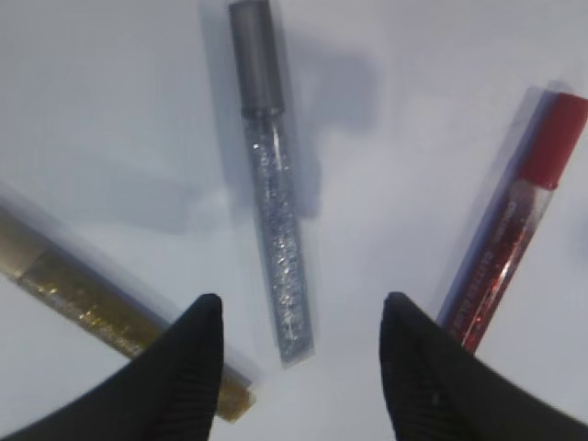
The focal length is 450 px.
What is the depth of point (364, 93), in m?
0.15
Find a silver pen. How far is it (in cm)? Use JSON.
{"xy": [276, 211], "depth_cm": 15.5}
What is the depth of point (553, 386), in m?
0.22
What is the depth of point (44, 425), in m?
0.07
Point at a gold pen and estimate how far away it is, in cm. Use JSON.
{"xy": [83, 293], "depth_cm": 14.8}
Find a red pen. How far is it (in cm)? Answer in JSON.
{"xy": [514, 229], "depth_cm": 17.1}
